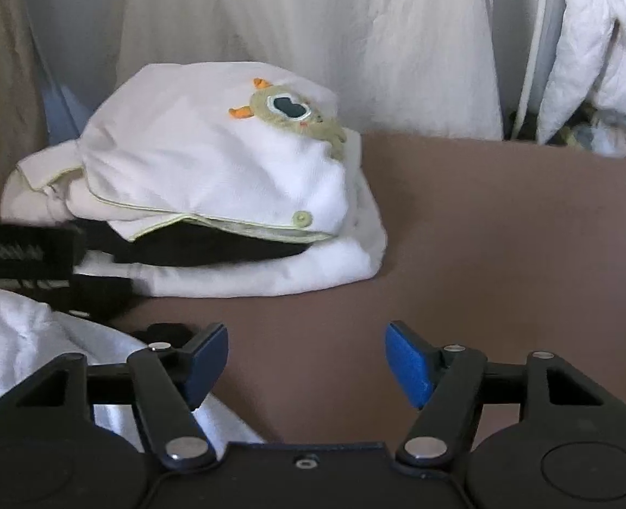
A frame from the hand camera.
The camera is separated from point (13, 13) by 72.6 cm.
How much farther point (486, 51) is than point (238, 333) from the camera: 43.5 cm.
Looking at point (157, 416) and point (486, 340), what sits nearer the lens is point (157, 416).
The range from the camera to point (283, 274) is 45.0 cm.
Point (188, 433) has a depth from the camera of 6.2 cm.
